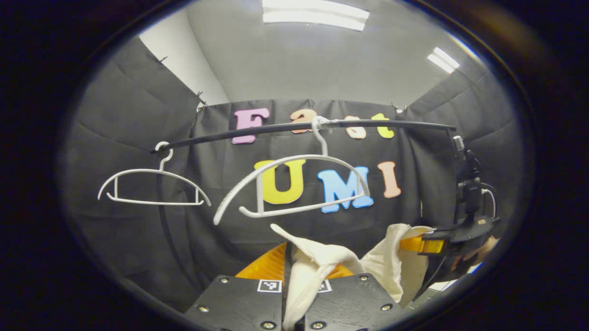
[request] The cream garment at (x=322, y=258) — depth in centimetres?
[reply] 8.8 cm
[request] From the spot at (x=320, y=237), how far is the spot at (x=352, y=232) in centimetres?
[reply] 21.2 cm
